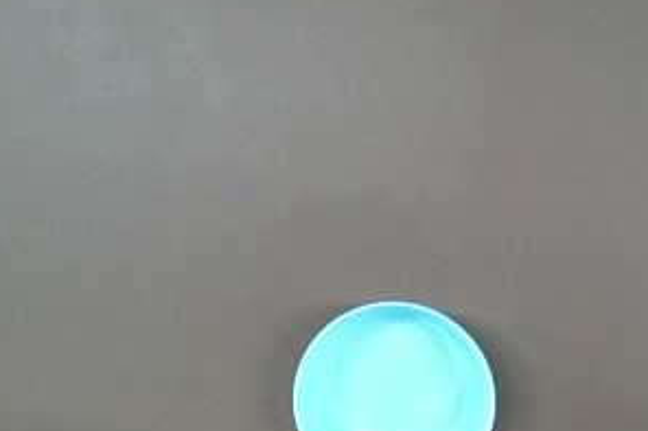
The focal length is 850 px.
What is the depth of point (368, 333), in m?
0.54
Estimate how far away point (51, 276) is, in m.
0.55
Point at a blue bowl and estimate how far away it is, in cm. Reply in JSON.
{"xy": [395, 383], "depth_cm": 54.0}
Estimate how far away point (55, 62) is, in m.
0.53
